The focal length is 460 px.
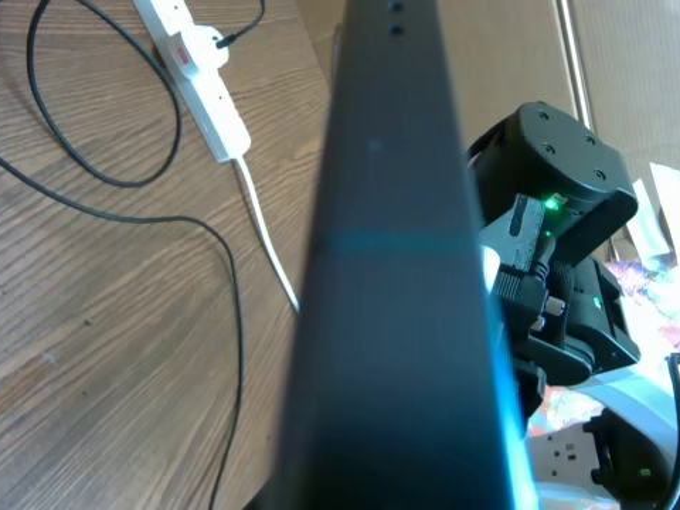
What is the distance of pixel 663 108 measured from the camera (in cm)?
78.3

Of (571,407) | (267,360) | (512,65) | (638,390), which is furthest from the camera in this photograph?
(571,407)

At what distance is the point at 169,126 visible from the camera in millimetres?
518

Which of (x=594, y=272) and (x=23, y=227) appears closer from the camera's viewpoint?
(x=594, y=272)

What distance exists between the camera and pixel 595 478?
41.1cm

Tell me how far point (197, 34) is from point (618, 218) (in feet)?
1.542

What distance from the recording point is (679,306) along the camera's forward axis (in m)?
0.944

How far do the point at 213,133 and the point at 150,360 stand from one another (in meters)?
0.277

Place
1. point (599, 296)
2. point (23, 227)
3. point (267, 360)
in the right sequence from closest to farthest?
point (599, 296) < point (23, 227) < point (267, 360)

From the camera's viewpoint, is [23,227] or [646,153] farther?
[646,153]

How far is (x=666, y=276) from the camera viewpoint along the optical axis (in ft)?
3.023

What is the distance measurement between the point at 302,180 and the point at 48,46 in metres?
0.410

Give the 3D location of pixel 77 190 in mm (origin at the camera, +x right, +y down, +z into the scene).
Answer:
(-230, -56, 402)

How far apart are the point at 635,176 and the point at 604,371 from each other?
725mm

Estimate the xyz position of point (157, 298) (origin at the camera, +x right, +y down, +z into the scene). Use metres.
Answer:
(-0.180, 0.043, 0.456)

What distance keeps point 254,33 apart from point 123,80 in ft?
1.028

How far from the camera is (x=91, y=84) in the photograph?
437 millimetres

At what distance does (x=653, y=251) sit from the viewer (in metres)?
0.903

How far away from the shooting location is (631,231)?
0.898 meters

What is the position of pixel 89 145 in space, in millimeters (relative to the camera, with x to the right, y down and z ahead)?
(-230, -101, 423)

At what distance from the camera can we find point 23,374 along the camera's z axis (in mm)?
335

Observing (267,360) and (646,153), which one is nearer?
(267,360)

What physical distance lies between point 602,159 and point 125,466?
419 mm
